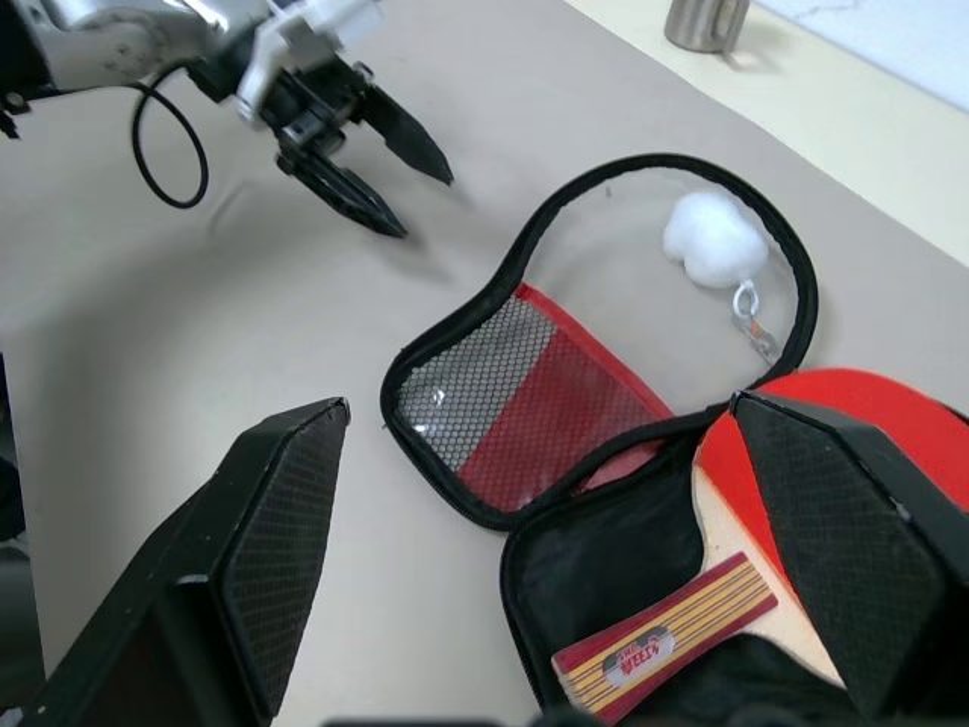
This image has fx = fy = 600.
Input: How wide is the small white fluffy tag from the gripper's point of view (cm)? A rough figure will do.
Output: 6 centimetres
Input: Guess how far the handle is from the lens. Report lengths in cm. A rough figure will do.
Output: 55 centimetres
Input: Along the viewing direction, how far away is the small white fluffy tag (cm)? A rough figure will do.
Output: 36 centimetres
